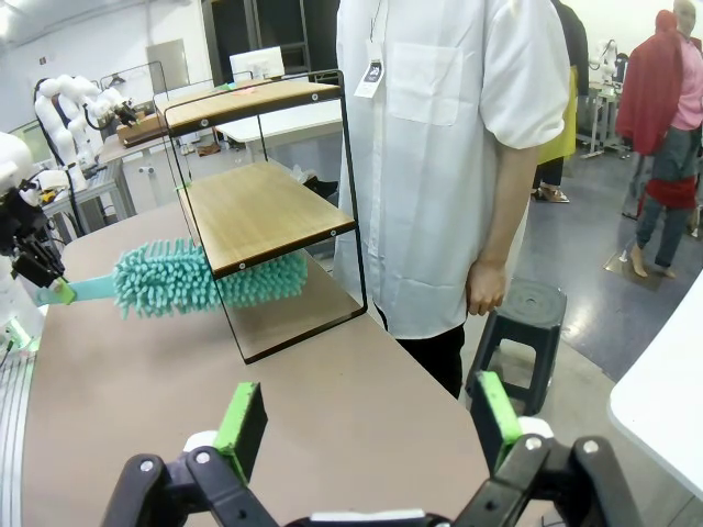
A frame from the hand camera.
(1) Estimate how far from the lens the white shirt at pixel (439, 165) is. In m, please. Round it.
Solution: 0.61 m
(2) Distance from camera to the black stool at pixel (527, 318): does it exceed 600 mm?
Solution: Yes
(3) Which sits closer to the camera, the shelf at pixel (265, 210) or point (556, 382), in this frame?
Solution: The shelf at pixel (265, 210)
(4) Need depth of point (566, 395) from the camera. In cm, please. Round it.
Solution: 132 cm
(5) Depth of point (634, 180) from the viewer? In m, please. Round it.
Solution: 2.25 m
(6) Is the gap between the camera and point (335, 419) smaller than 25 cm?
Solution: No
